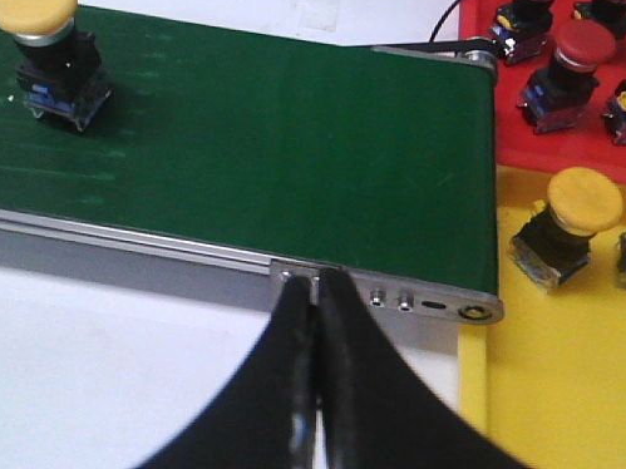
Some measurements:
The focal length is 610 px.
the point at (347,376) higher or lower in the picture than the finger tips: Lower.
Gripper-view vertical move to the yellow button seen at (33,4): Up.
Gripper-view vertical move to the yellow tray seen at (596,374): Down.
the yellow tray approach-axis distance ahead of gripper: 6.8 inches.
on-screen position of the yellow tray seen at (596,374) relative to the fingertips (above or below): Below.
